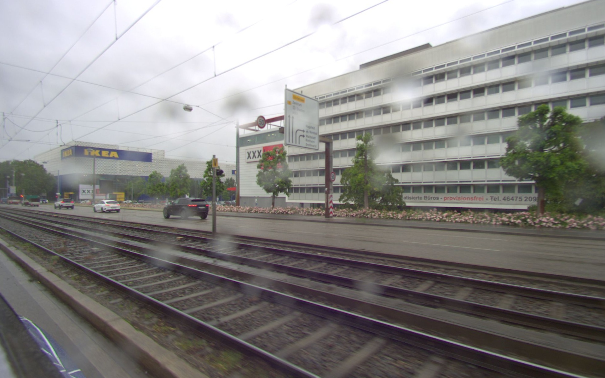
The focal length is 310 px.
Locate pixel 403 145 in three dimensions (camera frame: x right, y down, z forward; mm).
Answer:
(17789, -6903, 52776)

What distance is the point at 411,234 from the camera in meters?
14.5

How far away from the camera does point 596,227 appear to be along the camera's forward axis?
593 inches

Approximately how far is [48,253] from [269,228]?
966 cm

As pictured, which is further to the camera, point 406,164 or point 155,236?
point 406,164

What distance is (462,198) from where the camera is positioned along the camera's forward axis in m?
46.6

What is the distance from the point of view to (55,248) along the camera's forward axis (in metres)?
11.1

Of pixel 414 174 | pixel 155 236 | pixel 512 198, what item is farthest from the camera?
pixel 414 174

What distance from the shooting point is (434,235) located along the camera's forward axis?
44.9 ft

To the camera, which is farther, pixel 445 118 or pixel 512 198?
pixel 445 118

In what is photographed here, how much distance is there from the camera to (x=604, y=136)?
81.6 ft

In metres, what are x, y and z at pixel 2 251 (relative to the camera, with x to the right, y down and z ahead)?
(-8.12, 1.70, 8.63)

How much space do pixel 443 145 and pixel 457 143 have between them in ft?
6.57

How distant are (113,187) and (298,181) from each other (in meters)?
39.4

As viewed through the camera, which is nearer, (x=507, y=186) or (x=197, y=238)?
(x=197, y=238)

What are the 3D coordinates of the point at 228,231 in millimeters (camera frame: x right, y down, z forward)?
(-3413, 2097, 15584)

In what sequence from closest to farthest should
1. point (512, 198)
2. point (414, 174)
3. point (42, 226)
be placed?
point (42, 226) < point (512, 198) < point (414, 174)

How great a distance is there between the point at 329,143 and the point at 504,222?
39.5 ft

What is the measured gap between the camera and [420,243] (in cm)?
1101

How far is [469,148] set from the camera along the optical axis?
46072 millimetres

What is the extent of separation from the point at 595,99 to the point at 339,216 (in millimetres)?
36158

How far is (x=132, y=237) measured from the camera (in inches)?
569

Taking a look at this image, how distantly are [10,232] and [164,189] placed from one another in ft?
147
